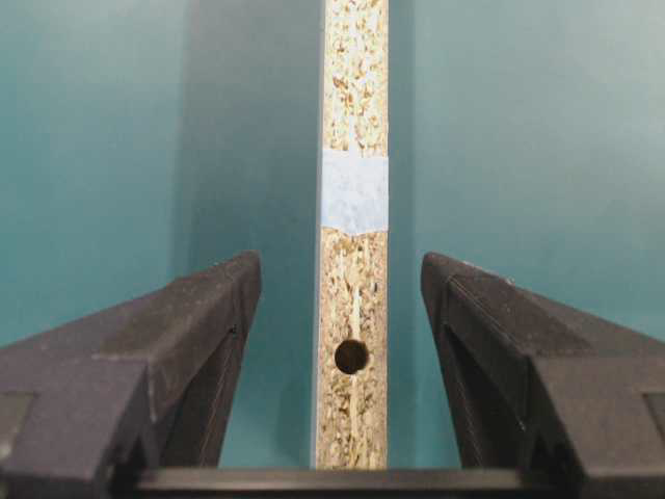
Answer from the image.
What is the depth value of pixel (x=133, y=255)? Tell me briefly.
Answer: The scene depth at pixel (x=133, y=255) is 17.8 cm.
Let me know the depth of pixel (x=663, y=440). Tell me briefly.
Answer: The scene depth at pixel (x=663, y=440) is 6.6 cm.
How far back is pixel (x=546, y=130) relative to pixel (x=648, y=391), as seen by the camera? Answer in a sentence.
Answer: Relative to the camera, pixel (x=546, y=130) is deeper than pixel (x=648, y=391) by 11.4 cm.
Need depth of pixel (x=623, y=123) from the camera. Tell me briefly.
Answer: By my estimate, pixel (x=623, y=123) is 18.8 cm from the camera.
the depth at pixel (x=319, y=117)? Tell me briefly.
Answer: Pixel (x=319, y=117) appears at a camera distance of 18.6 cm.
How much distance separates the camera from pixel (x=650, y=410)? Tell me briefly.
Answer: Pixel (x=650, y=410) sits 7.0 cm from the camera.
